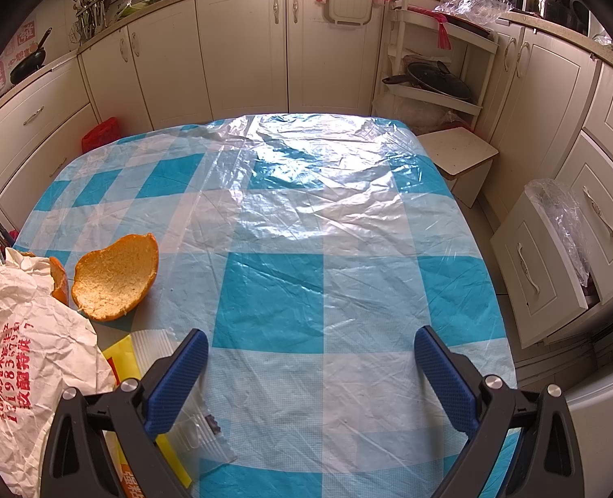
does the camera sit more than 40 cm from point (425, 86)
yep
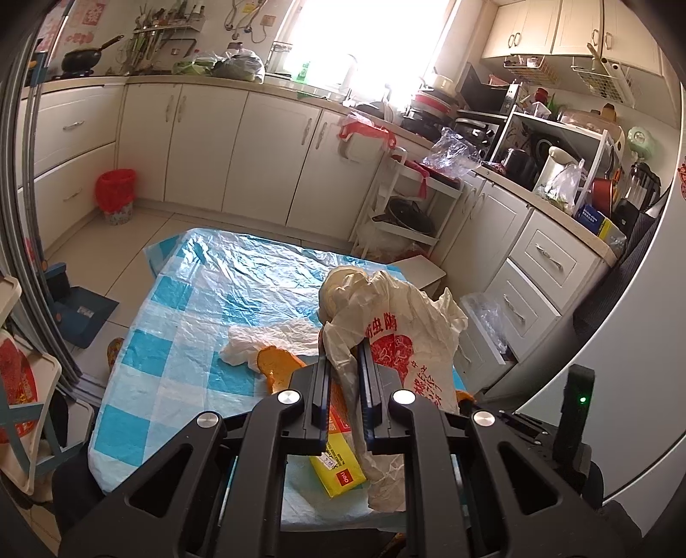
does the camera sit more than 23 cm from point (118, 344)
yep
